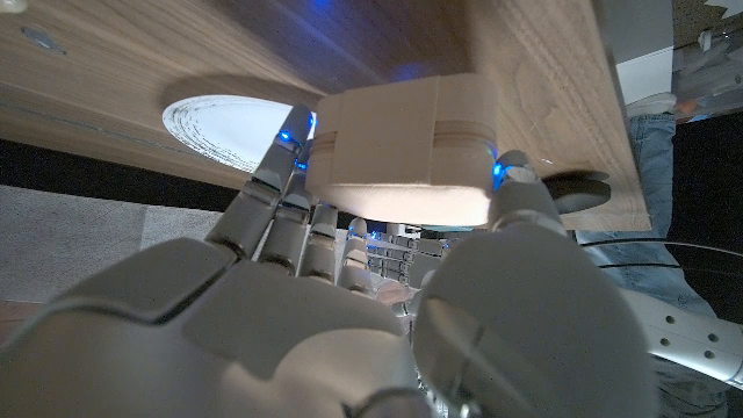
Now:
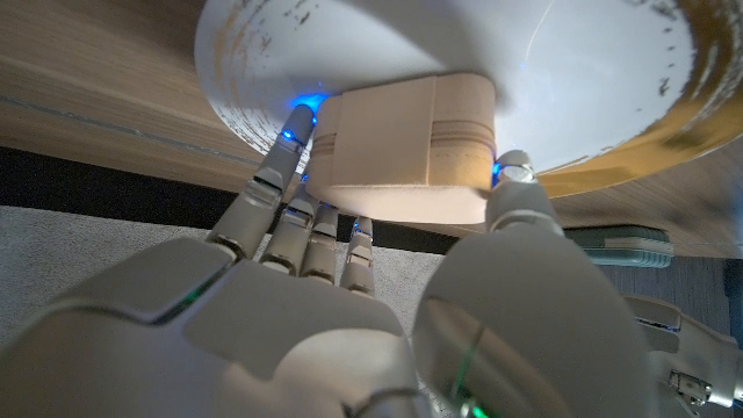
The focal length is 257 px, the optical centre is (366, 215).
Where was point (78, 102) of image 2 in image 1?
[61, 110]
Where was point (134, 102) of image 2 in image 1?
[106, 114]
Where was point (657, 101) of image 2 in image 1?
hidden
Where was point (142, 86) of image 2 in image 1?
[117, 108]
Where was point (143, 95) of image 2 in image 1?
[115, 112]
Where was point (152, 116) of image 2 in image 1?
[116, 121]
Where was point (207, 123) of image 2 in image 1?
[156, 128]
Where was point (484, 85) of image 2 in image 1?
moved
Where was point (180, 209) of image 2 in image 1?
[120, 187]
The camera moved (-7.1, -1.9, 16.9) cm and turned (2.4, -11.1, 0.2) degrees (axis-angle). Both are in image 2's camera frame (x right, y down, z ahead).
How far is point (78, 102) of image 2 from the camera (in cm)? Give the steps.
Same point in image 1: (61, 110)
Lens distortion: small, but non-square pixels can throw off triangulation
Depth: about 19.3 cm
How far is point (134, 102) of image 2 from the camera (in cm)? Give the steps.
Same point in image 1: (106, 114)
Lens distortion: small, but non-square pixels can throw off triangulation
Depth: about 18.2 cm
